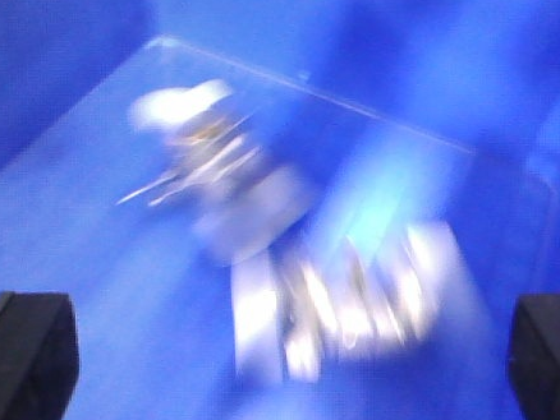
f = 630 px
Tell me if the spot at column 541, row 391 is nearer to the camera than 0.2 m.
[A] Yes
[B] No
A
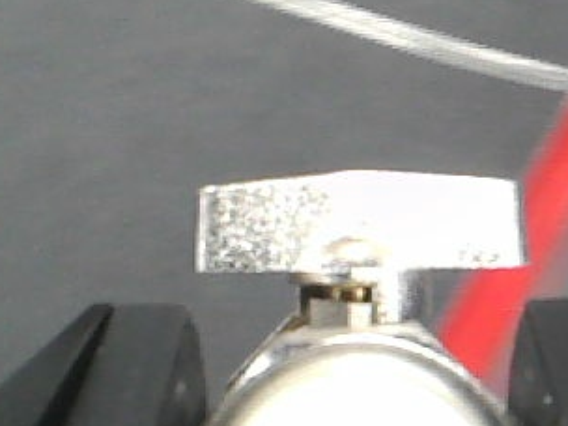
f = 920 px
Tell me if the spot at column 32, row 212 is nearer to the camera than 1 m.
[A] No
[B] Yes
B
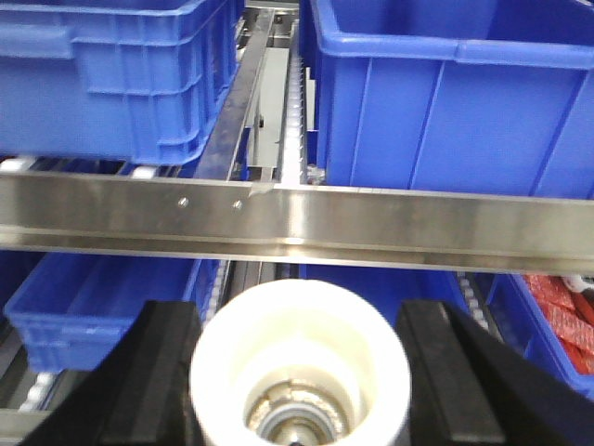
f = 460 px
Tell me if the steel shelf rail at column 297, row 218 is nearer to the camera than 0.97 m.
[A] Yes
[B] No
A
